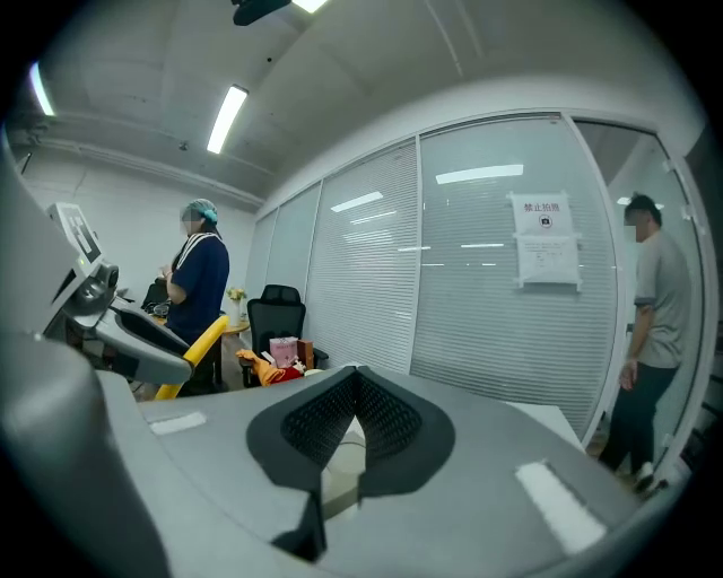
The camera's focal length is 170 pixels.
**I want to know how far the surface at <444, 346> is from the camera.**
About 2.7 feet.

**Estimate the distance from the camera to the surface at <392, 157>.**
About 3.7 feet.

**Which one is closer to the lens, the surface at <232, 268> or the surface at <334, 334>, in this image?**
The surface at <334, 334>.

